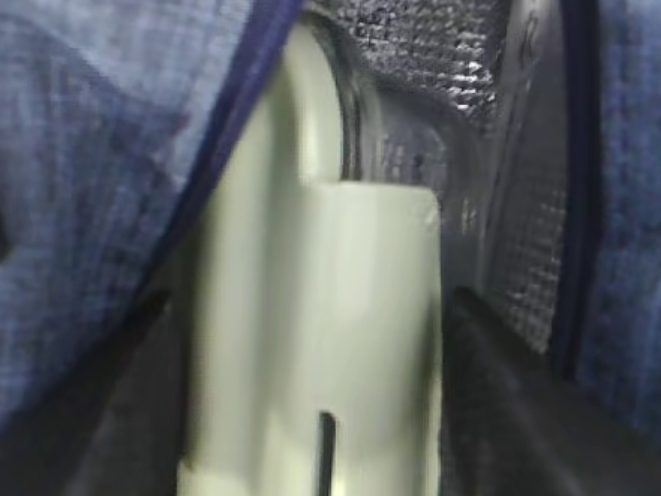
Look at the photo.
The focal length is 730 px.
The lunch box near [312, 423] lies at roughly four inches from the camera.
The segment joining the spot at pixel [618, 474] and the spot at pixel [236, 406] has a length of two inches.
Seen from the camera, the spot at pixel [508, 477] lies at a depth of four inches.
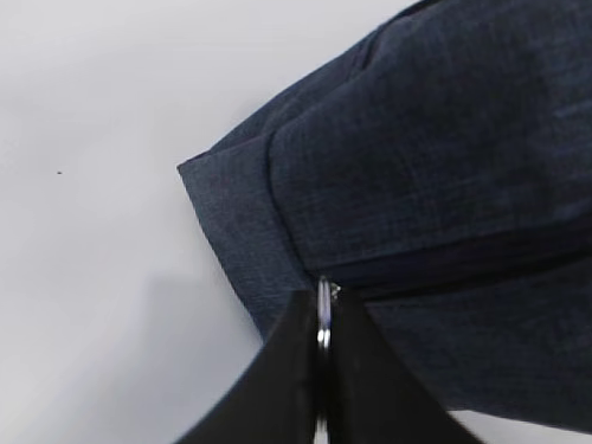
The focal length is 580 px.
The spot at pixel [379, 51] lies at roughly six inches from the camera.
The segment joining the spot at pixel [406, 432] and the spot at pixel [379, 51] has a length of four inches.
Seen from the camera, the spot at pixel [313, 373] lies at a depth of four inches.
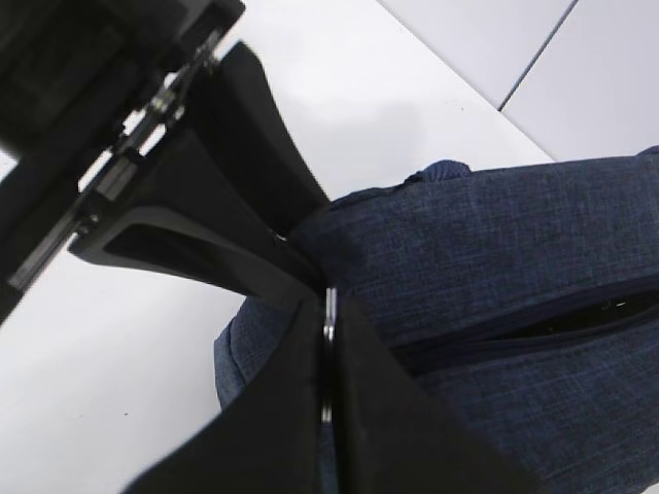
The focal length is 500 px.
The spot at pixel [428, 61] lies at roughly twenty-two inches from the camera.
The segment joining the spot at pixel [399, 162] and the spot at pixel [532, 122] has a length of six inches.
Seen from the camera, the spot at pixel [427, 221] lies at a depth of seven inches.
